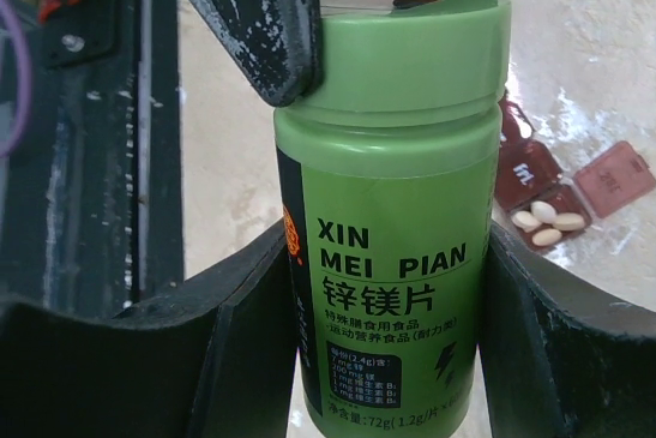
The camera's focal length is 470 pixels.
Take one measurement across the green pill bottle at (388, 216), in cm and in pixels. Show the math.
Actual size ≈ 4.4 cm
Opposite edges: (283, 206), (488, 227)
Size in the image = √((488 − 283)² + (227 − 206)²) = 206 px
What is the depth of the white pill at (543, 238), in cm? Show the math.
Actual size ≈ 1.6 cm
Opposite edges: (533, 241), (562, 233)
Size in the image = √((562 − 533)² + (241 − 233)²) = 30 px
Depth = focal length × actual size ÷ size in the image = 470 × 1.6 ÷ 30 = 25.1 cm
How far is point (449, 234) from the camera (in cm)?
9.4
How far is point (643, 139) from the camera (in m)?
0.277
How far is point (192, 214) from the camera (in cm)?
33.0
